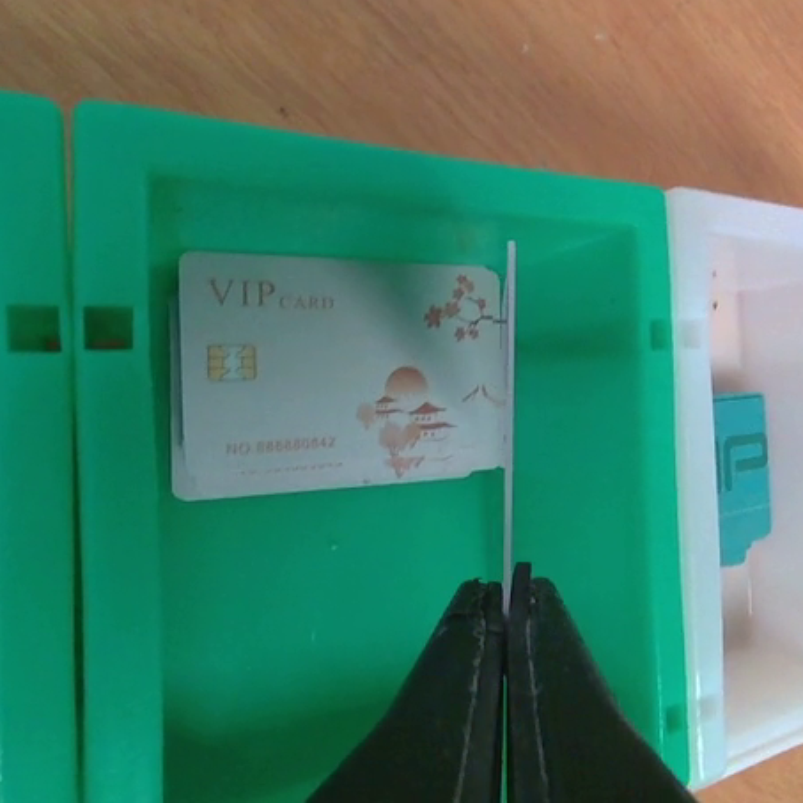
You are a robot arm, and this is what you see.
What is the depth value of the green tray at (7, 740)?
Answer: 9.8cm.
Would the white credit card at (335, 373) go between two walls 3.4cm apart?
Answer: No.
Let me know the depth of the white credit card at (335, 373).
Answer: 18.3cm.
